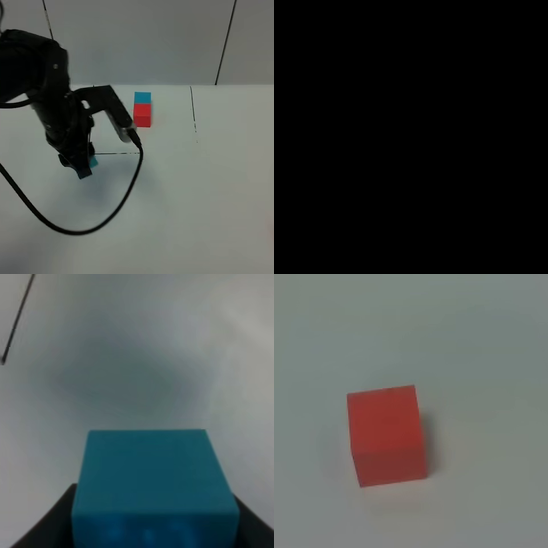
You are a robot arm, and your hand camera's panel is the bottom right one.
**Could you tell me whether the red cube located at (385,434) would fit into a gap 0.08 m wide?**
Yes.

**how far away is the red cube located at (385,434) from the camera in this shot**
26.6 cm.

